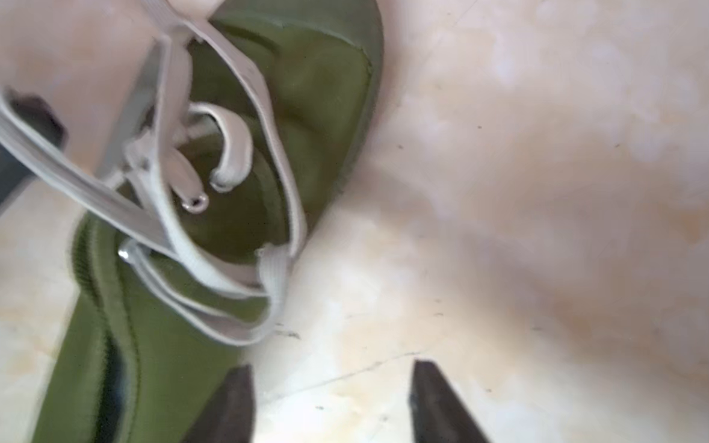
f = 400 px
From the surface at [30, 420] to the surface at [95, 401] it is 0.099m.
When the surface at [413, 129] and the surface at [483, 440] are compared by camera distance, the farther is the surface at [413, 129].
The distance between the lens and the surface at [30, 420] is 0.215m.
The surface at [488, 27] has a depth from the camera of 0.195m.
